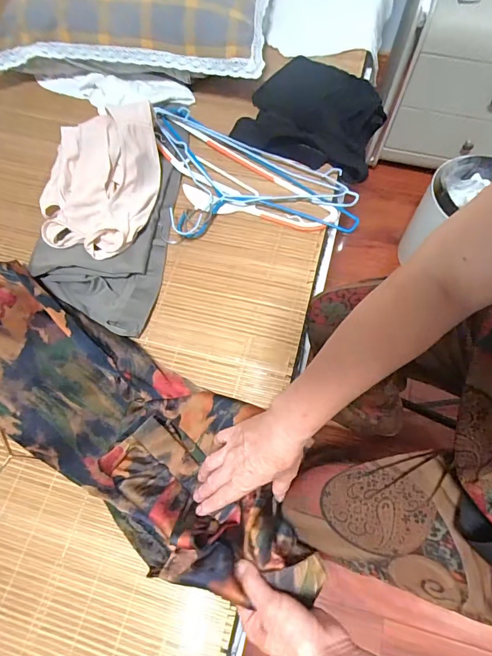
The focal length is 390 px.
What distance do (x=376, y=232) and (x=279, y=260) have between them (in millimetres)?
605

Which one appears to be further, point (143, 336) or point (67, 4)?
point (67, 4)

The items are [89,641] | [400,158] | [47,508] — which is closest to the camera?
[89,641]

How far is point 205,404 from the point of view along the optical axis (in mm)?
529

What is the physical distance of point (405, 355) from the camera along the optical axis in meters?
0.357

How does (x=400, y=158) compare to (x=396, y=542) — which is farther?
(x=400, y=158)

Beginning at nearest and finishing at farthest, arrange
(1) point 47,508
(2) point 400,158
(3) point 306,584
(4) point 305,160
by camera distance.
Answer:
(3) point 306,584 < (1) point 47,508 < (4) point 305,160 < (2) point 400,158

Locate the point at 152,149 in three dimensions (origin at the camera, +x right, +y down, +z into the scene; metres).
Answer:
(-0.152, -0.291, 0.636)

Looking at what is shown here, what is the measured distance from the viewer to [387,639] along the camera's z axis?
77.4cm

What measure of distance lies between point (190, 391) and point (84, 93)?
66.0 centimetres

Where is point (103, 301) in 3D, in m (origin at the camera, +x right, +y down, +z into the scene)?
(-0.211, -0.039, 0.577)

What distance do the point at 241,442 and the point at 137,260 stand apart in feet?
1.102

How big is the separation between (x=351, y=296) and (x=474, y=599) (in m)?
0.354

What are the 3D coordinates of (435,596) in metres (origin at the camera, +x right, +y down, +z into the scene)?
(0.189, 0.268, 0.389)

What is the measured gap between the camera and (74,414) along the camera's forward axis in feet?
1.764

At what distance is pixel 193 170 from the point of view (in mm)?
688

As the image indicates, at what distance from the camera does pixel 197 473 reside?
50.1 cm

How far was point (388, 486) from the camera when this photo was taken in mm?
423

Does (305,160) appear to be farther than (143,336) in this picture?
Yes

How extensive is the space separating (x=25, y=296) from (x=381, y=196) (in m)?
0.995

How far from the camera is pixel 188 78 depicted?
743 mm

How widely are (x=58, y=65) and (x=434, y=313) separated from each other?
0.847 metres

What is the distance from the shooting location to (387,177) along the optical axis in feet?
3.916
